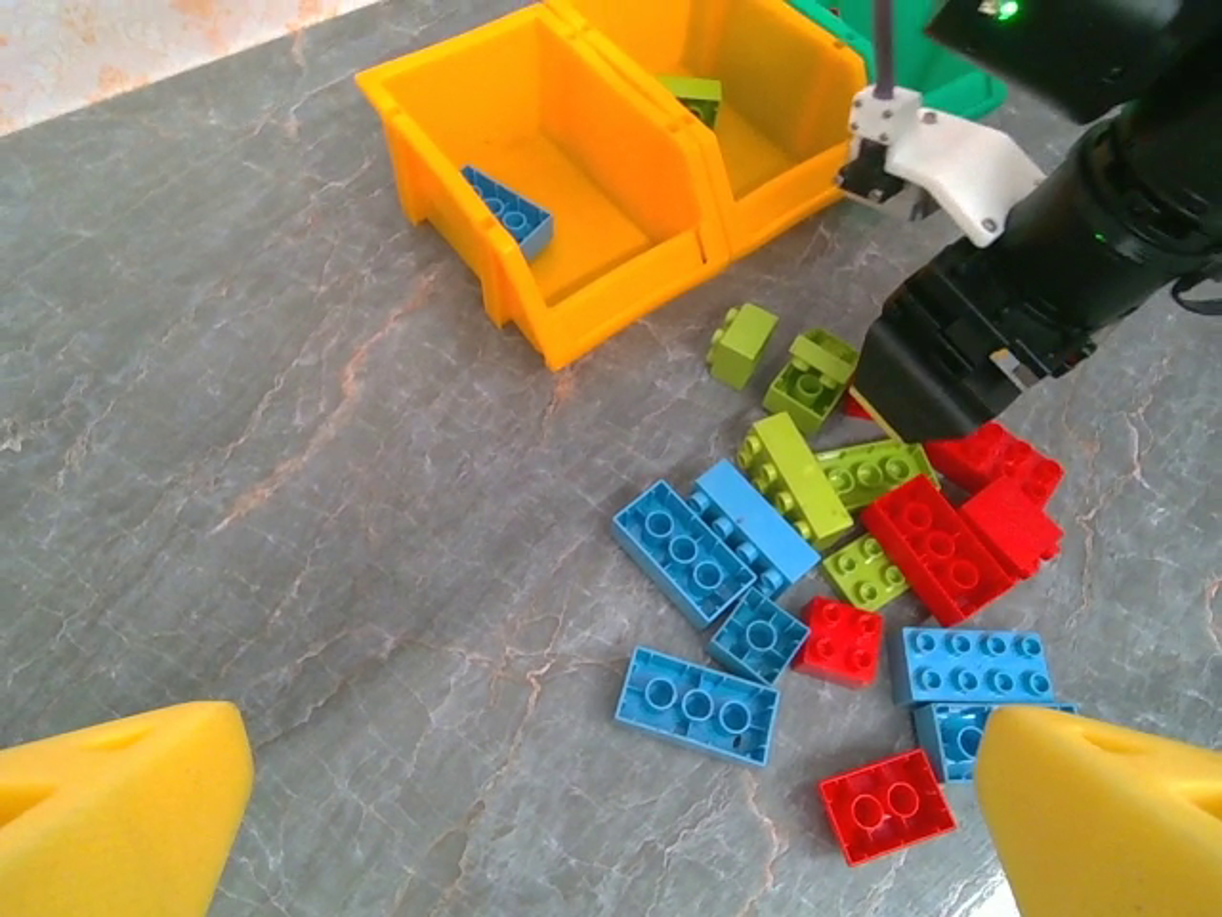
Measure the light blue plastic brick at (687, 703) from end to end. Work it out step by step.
Actual span ≈ 6.4 cm
Edges: (625, 683), (772, 730)
Apparent span = sqrt((772 - 625)^2 + (730 - 683)^2) = 154 px
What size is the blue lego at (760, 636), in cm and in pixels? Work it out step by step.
Actual span ≈ 3.5 cm
Edges: (734, 672), (781, 609)
Apparent span = sqrt((781 - 734)^2 + (672 - 609)^2) = 79 px
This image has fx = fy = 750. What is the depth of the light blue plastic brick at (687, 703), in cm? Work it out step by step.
Depth = focal length * actual span / apparent span = 750 * 6.4 / 154 = 31.2 cm
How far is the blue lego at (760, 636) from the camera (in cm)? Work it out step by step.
Depth = focal length * actual span / apparent span = 750 * 3.5 / 79 = 33.2 cm
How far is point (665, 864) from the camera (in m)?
0.305
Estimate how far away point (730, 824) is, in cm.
31.3
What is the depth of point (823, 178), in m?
0.429
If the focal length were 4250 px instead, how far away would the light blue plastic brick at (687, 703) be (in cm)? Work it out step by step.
Depth = focal length * actual span / apparent span = 4250 * 6.4 / 154 = 176.6 cm
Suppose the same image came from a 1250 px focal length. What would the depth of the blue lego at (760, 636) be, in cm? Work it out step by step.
Depth = focal length * actual span / apparent span = 1250 * 3.5 / 79 = 55.4 cm
